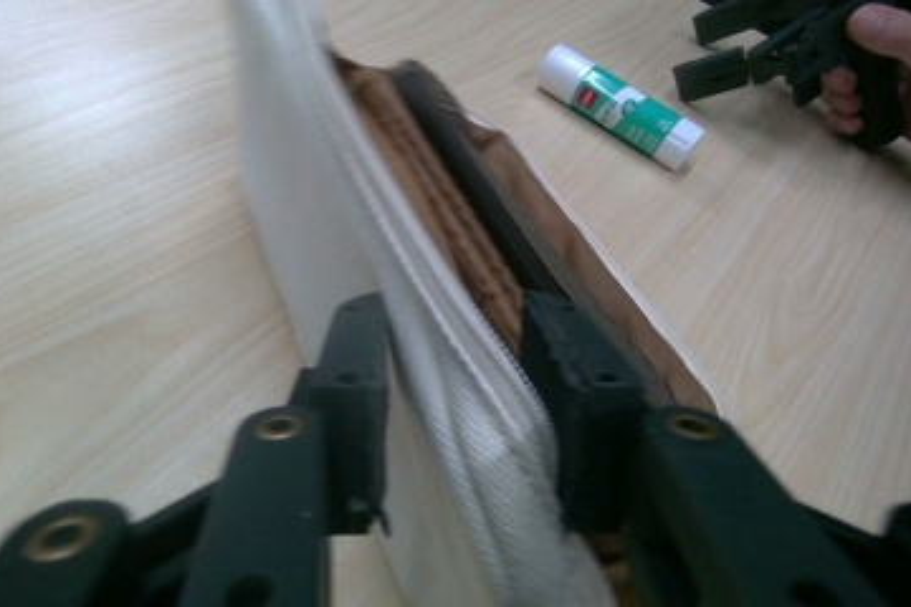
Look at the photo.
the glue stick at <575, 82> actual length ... 9.4 cm.
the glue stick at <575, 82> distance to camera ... 31.0 cm.
